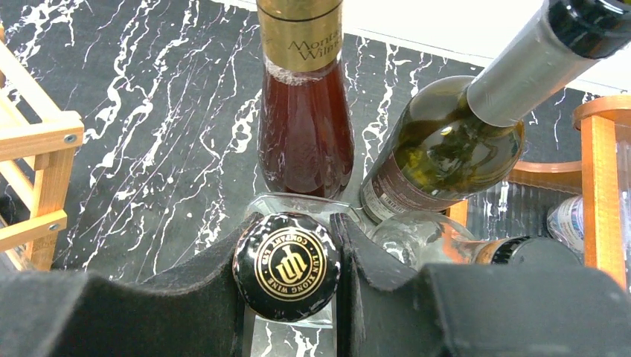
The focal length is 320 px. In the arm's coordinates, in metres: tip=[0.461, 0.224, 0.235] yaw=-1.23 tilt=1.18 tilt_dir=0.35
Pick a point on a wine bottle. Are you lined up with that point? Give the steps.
Wine bottle: at (305, 130)
Spot straight below the gripper: (310, 257)
Offset right in the image ~ 0.004 m
Offset up in the image ~ 0.040 m
Image right, in the arm's axes = (cos(yaw), sin(yaw)) = (cos(-1.23), sin(-1.23)) = (0.334, -0.942)
Image up, in the arm's axes = (-sin(yaw), cos(yaw)) = (0.942, 0.334)
Move = offset right * image right + offset up * image up = 0.004 * (0.334, -0.942) + 0.040 * (0.942, 0.334) = (0.039, 0.010) m
Target = tip + move = (0.461, 0.224) + (0.039, 0.010) = (0.500, 0.234) m
Length of the move = sqrt(0.039**2 + 0.010**2) = 0.040 m
Lined up (within 0.02 m)? 0.040 >= 0.02, so no
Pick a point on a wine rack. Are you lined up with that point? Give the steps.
Wine rack: at (40, 143)
Spot straight below the gripper: (310, 257)
Offset right in the image ~ -0.171 m
Offset up in the image ~ 0.060 m
Image right, in the arm's axes = (cos(yaw), sin(yaw)) = (cos(-1.23), sin(-1.23)) = (0.334, -0.942)
Image up, in the arm's axes = (-sin(yaw), cos(yaw)) = (0.942, 0.334)
Move = offset right * image right + offset up * image up = -0.171 * (0.334, -0.942) + 0.060 * (0.942, 0.334) = (-0.001, 0.181) m
Target = tip + move = (0.461, 0.224) + (-0.001, 0.181) = (0.460, 0.405) m
Length of the move = sqrt((-0.001)**2 + 0.181**2) = 0.181 m
Lined up (within 0.02 m)? 0.181 >= 0.02, so no
